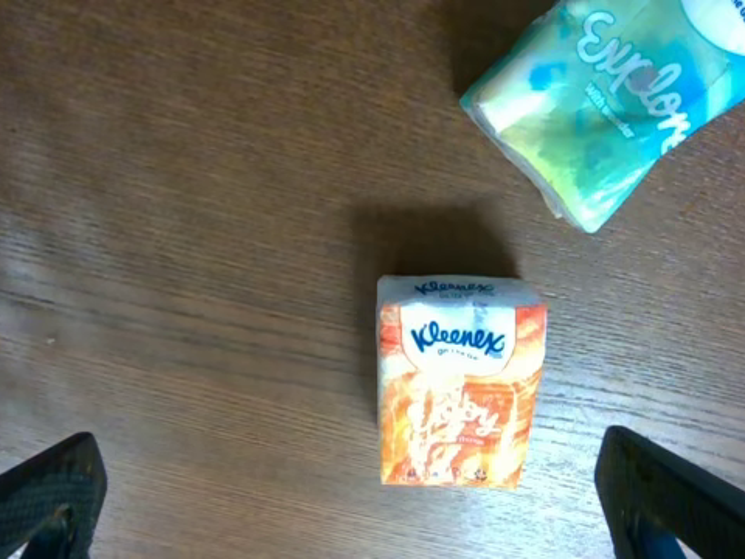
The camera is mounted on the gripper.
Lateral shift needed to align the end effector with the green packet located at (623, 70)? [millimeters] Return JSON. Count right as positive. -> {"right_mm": 69}
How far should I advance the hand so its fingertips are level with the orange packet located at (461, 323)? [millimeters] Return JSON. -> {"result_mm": 63}
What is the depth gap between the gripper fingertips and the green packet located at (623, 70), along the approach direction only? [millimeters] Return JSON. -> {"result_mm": 67}
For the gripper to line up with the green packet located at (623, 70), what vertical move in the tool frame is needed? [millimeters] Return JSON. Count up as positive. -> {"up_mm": 64}
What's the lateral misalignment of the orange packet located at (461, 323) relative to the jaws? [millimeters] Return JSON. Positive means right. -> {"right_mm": 34}
